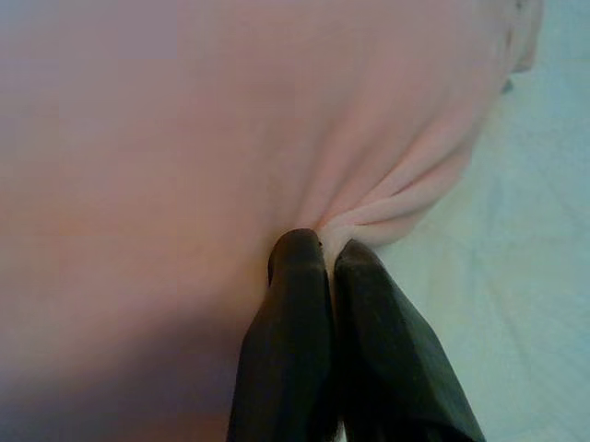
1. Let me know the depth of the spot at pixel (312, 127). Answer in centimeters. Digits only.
10.5
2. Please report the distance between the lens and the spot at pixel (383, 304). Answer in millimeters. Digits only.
65
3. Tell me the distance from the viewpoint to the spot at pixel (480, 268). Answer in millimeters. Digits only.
213
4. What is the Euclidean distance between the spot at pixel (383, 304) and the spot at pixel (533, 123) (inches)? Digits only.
11.7
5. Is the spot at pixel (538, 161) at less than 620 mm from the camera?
Yes
